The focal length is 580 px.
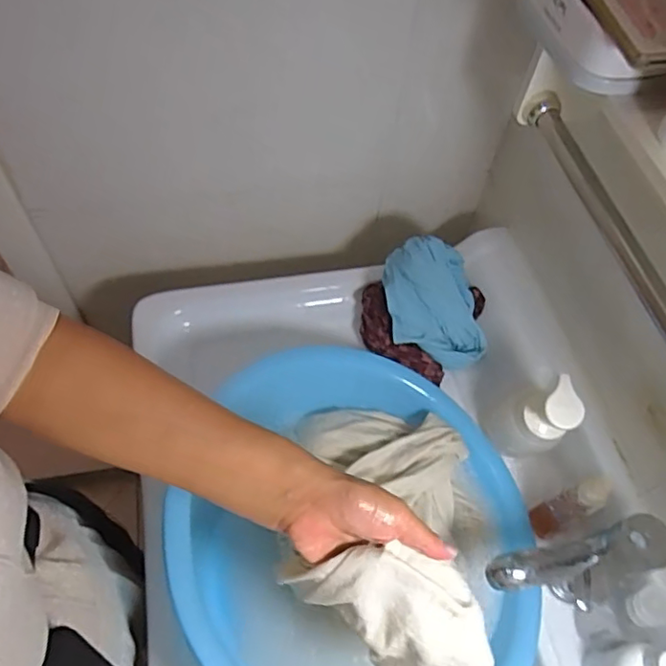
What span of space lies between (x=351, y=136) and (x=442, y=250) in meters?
0.214

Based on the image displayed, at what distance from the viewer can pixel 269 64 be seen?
2.332ft

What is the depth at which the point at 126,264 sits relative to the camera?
807 millimetres

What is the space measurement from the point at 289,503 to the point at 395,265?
37.3 cm

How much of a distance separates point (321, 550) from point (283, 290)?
0.405 meters

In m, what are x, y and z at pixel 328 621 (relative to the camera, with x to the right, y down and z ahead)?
(-0.004, 0.281, 0.566)

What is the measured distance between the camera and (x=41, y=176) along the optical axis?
0.695 meters

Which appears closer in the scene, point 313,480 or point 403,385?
point 313,480

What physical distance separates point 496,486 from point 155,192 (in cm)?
55.8

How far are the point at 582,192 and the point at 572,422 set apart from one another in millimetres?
202

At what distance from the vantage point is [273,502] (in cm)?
39.2

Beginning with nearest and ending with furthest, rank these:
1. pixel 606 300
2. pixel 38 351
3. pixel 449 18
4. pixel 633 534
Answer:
1. pixel 38 351
2. pixel 633 534
3. pixel 449 18
4. pixel 606 300

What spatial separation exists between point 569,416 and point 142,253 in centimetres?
58.3

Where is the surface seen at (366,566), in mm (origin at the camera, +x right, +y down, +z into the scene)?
(23, 158, 392)

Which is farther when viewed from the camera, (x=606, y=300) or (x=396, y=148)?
(x=396, y=148)

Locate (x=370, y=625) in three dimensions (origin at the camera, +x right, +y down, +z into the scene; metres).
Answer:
(0.026, 0.204, 0.405)

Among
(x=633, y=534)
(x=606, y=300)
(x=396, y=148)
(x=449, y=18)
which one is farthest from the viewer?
(x=396, y=148)

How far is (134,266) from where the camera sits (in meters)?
0.810

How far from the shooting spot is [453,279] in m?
0.695

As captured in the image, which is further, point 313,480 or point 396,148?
point 396,148

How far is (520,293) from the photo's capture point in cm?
73.3

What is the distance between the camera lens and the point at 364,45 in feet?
2.225

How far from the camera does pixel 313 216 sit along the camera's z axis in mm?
840
